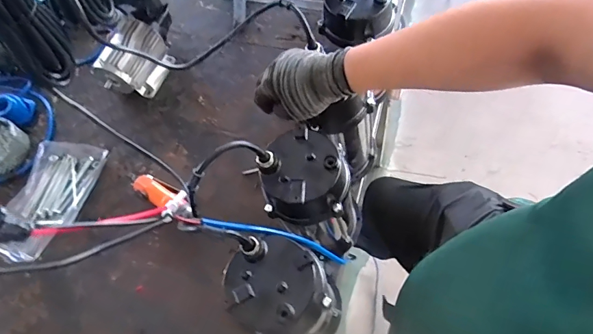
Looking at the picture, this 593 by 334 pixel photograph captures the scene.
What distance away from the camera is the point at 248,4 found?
104.5 cm

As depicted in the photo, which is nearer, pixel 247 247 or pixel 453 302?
pixel 453 302

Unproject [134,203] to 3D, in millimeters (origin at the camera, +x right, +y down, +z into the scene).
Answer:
(-327, 73, 853)

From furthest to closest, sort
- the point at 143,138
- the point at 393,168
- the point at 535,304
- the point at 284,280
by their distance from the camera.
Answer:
the point at 393,168
the point at 143,138
the point at 284,280
the point at 535,304

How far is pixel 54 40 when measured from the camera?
1.685 ft

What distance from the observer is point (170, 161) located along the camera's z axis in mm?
876

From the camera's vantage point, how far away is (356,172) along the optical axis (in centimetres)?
78.9

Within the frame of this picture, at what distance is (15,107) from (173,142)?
36.1 cm

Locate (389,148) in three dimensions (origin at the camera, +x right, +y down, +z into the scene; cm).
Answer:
(39.3, -8.0, 172.4)

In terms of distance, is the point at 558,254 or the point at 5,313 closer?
the point at 558,254

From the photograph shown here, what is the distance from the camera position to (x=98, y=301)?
0.771 m

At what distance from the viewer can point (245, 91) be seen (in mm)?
937

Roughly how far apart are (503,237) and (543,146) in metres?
1.360

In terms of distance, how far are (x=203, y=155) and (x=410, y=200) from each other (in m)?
0.433

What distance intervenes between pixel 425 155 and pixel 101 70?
1237mm

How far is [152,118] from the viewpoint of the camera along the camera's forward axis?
0.926 meters

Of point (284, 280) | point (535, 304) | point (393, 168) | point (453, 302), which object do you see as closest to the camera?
point (535, 304)

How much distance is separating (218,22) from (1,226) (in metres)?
0.806

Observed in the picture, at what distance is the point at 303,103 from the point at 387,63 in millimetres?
129

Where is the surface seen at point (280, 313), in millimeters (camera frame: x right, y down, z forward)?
(-17, 165, 471)

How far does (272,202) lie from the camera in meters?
0.574

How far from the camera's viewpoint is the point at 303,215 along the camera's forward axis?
1.863 feet

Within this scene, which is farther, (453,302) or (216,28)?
(216,28)
